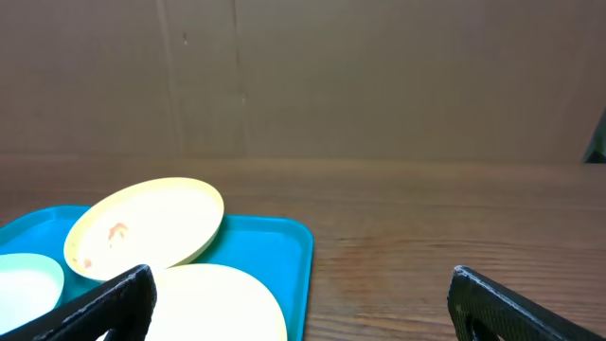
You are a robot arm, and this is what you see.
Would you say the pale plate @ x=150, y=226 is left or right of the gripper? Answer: Left
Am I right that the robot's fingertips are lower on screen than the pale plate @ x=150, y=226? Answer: Yes
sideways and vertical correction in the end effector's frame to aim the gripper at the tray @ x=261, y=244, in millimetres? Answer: 50 millimeters left, 177 millimeters down
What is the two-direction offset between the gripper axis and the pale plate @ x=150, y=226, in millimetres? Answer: 208 millimeters left, 174 millimeters down
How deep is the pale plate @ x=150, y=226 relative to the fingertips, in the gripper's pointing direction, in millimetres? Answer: About 275 millimeters
